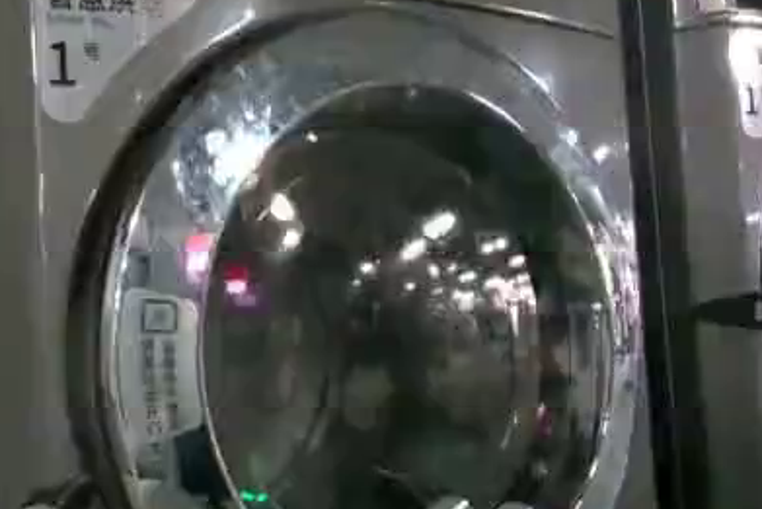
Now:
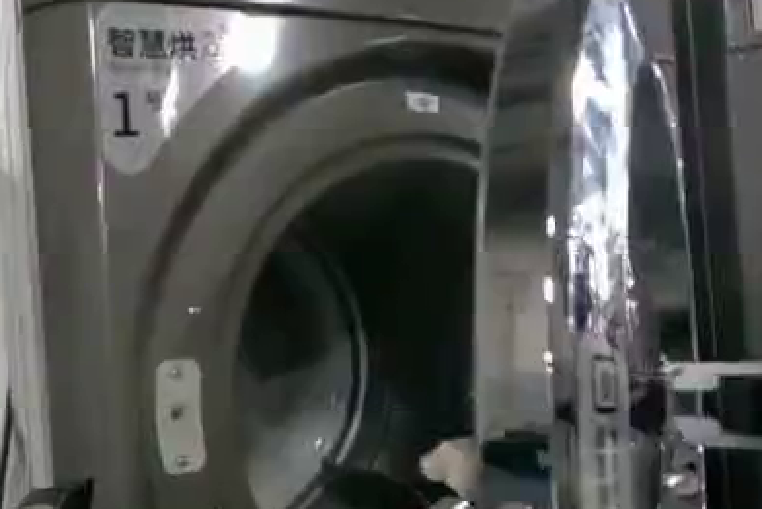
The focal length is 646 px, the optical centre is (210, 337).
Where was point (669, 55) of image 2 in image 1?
[611, 29]
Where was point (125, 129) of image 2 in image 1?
[62, 79]
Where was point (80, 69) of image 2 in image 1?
[22, 21]
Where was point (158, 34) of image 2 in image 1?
out of view
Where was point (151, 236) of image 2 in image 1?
[89, 185]
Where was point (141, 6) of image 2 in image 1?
out of view
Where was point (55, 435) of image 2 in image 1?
out of view
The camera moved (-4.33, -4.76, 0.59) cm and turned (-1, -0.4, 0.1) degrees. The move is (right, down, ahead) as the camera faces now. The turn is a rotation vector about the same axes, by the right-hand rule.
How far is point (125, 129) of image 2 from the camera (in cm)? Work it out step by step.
Match in image 1: (62, 79)
Lens distortion: small
Without the rotation = (62, 79) rotated by (1, 0.4, -0.1) degrees = (65, 67)
Shift in y = 67 − 129 = -62 px
Pixels from centre = 67 − 337 = -270 px
Depth = (focal length × move down − pixels from centre × move ahead) ÷ shift = (646 × (-4.76) − (-270) × 0.59) ÷ (-62) = (-3074.96 − (-159.3)) ÷ (-62) = -2915.66 ÷ (-62) = 47.0 cm
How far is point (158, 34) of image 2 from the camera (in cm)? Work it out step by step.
Match in image 1: out of view, so can't triangulate
Depth by eye ≈ 47.1 cm
